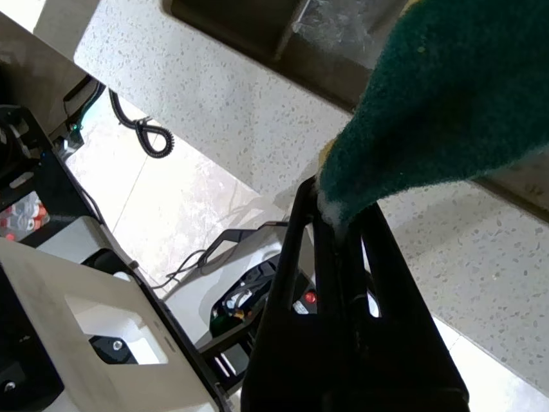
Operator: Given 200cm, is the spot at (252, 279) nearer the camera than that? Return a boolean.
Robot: True
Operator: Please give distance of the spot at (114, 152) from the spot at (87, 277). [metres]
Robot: Approximately 1.417m.
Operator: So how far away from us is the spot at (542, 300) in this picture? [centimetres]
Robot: The depth is 27.6cm.
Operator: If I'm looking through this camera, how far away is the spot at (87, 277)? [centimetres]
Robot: 36.7cm, roughly.
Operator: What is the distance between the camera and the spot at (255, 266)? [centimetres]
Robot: 114.6cm or so.
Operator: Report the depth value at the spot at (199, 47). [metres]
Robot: I'd say 0.413m.
